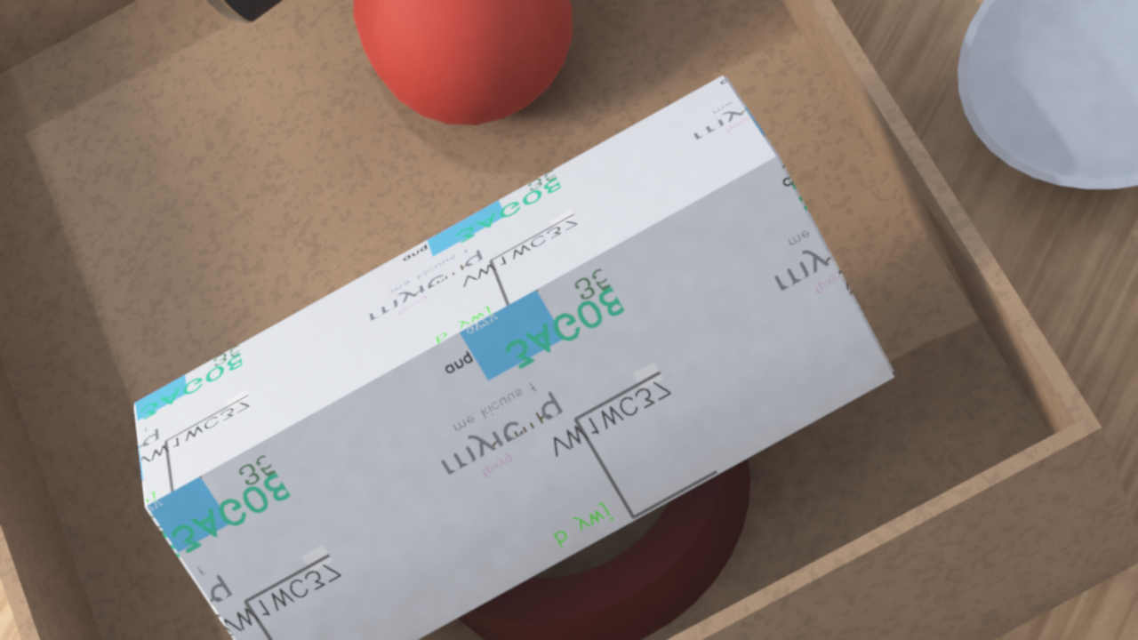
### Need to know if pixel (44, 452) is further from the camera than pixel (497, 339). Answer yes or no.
yes

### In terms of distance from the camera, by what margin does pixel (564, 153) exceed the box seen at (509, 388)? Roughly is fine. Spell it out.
eighteen centimetres

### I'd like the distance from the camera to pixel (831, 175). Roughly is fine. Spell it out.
one hundred five centimetres

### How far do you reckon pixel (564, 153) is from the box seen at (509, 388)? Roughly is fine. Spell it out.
nineteen centimetres

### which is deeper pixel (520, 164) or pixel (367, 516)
pixel (520, 164)

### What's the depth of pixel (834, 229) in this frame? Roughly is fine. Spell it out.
one hundred four centimetres

